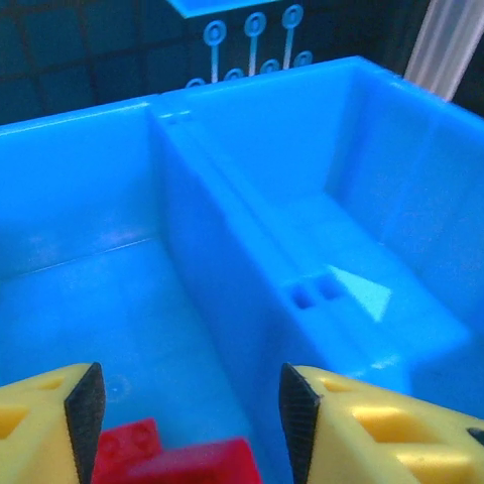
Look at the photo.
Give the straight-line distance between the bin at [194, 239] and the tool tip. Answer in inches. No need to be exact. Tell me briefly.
Looks like 5 inches.

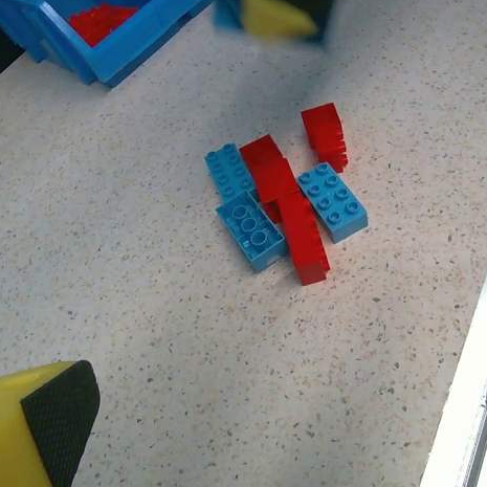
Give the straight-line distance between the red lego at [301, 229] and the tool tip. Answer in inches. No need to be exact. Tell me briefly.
Looks like 8 inches.

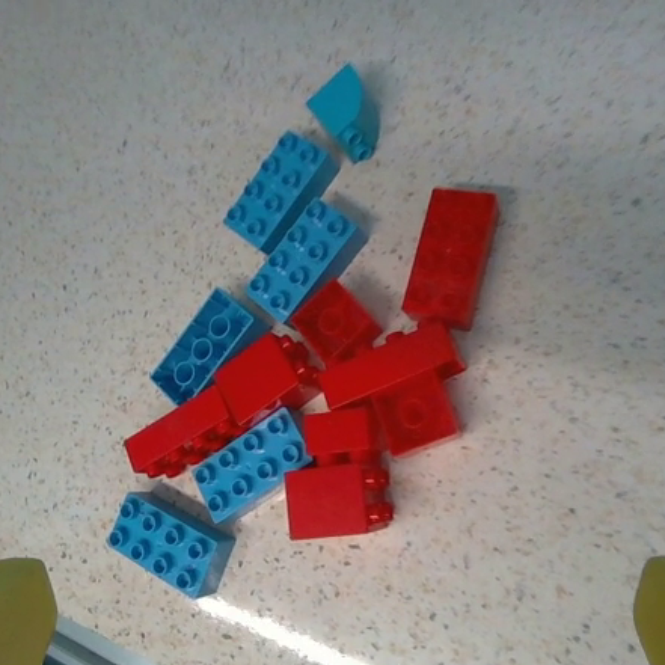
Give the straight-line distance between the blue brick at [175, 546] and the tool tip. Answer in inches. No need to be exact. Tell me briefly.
Looks like 9 inches.

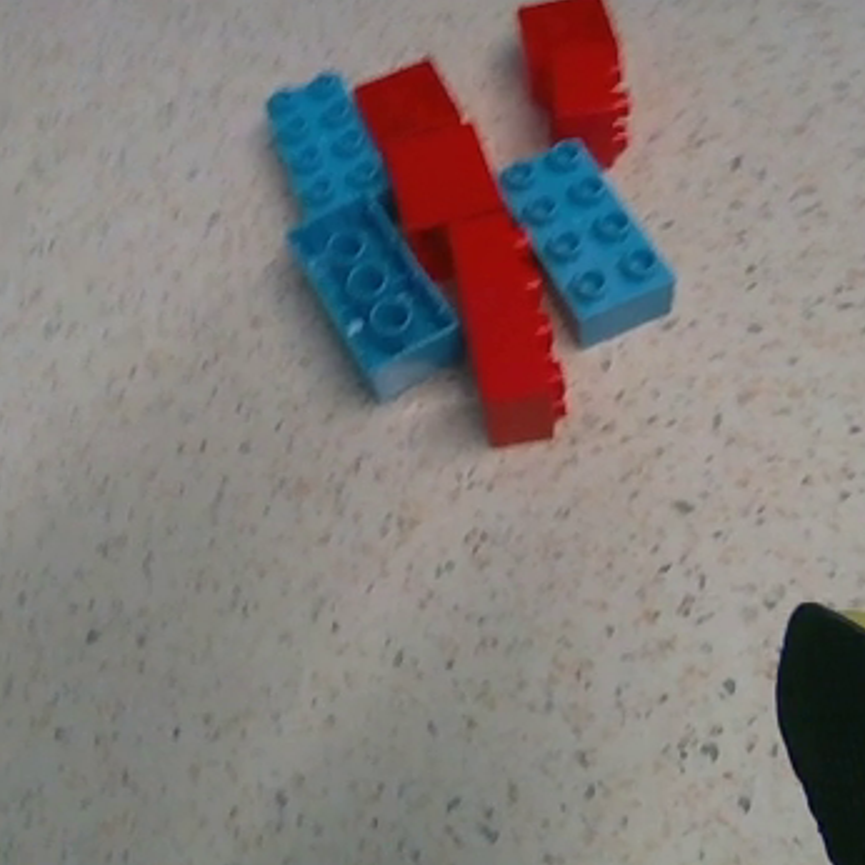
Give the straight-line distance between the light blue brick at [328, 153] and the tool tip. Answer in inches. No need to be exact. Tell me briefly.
Looks like 11 inches.

